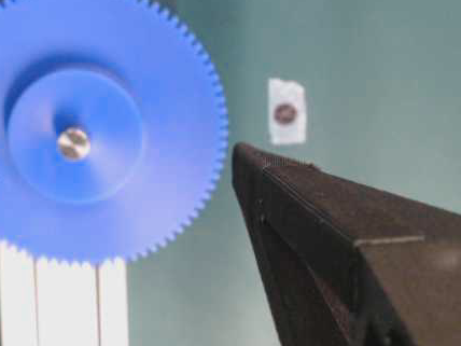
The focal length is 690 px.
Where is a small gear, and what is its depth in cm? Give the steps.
Location: (91, 93)
Endpoints: (5, 0), (162, 244)
Size in the image = sqrt((162 - 5)^2 + (244 - 0)^2) = 290 px
Actual size ≈ 12.3 cm
Distance from the camera = focal length * actual size / size in the image = 690 * 12.3 / 290 = 29.3 cm
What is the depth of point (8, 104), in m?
0.287
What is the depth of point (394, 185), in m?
0.350
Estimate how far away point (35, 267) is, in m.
0.349
